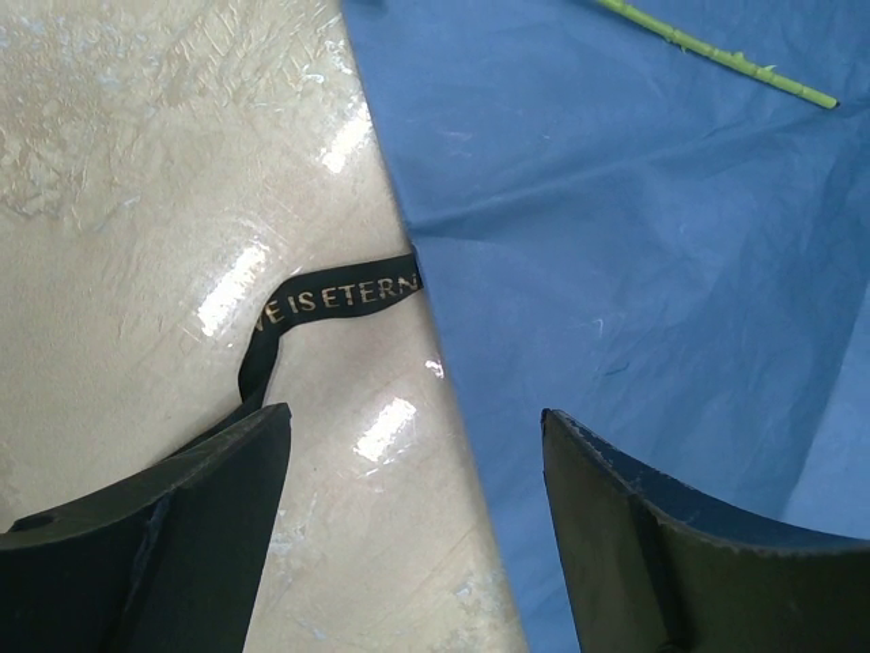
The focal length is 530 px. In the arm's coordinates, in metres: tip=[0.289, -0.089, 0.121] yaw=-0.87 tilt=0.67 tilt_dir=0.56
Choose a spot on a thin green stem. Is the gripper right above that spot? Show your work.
Thin green stem: pixel (732, 60)
Going straight down, the gripper lands at: (398, 341)
Offset right in the image ≈ 0.157 m
Offset up in the image ≈ 0.133 m
Image right, in the arm's axes = (cos(yaw), sin(yaw)) = (cos(-0.87), sin(-0.87)) = (0.645, -0.764)
Image up, in the arm's axes = (-sin(yaw), cos(yaw)) = (0.764, 0.645)
Move = offset right * image right + offset up * image up = 0.157 * (0.645, -0.764) + 0.133 * (0.764, 0.645) = (0.203, -0.034) m
Target = tip + move = (0.289, -0.089) + (0.203, -0.034) = (0.492, -0.123) m
Distance to move = sqrt(0.203^2 + (-0.034)^2) = 0.206 m
Lined up (within 0.02 m)? 0.206 >= 0.02, so no
